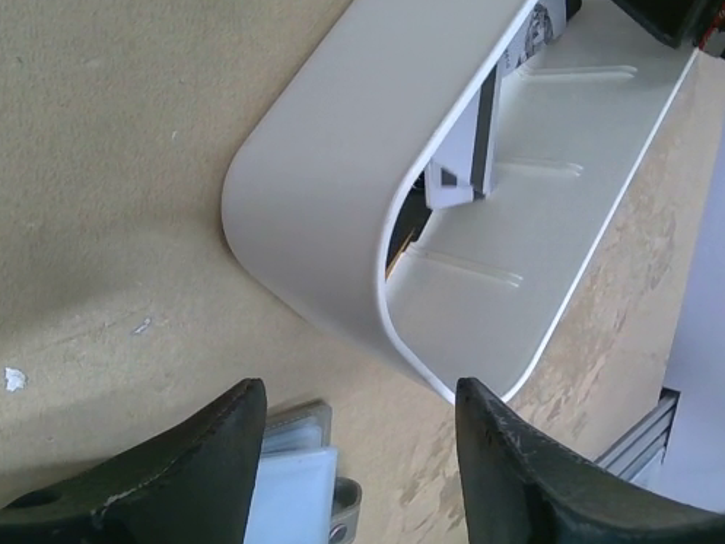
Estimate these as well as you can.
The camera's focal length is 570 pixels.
* **deeper object, pixel <619, 423> vs pixel <665, 57>:** Pixel <619, 423>.
* **distance between pixel <715, 360> and pixel <61, 134>:** 0.679 metres.
* **pixel <302, 333> vs pixel <308, 146> farther:** Pixel <302, 333>.
* **foreground pick, pixel <61, 134> vs pixel <311, 325>:** Pixel <61, 134>.
* **distance from camera to pixel <715, 360>:** 0.615 metres.
* **Distance (pixel <665, 57>, pixel <302, 333>):** 0.194 metres.
